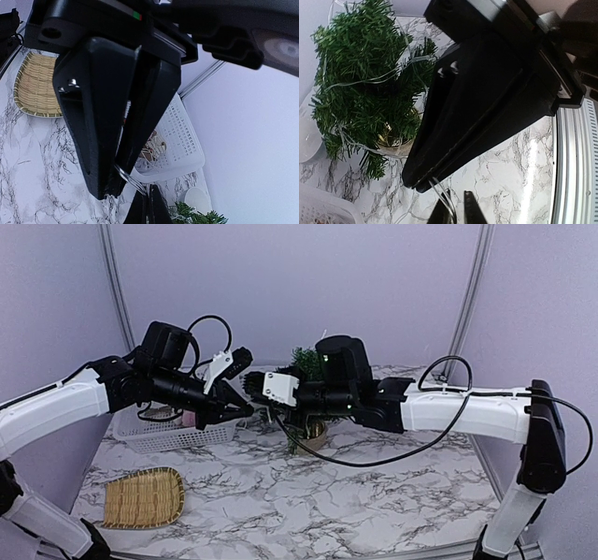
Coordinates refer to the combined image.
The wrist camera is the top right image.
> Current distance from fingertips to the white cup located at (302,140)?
426 millimetres
